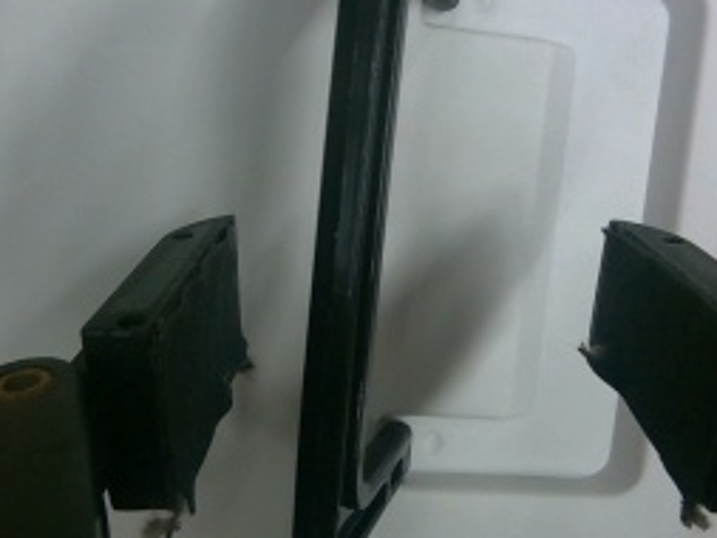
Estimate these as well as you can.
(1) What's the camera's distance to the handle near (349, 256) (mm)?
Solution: 70 millimetres
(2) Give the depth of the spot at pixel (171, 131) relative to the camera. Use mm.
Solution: 128 millimetres
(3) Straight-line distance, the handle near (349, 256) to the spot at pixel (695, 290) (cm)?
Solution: 4.4 centimetres
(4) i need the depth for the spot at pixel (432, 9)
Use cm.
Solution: 12.8 centimetres
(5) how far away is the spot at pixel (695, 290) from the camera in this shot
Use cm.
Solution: 7.7 centimetres
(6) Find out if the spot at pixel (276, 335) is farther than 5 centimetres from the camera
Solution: yes
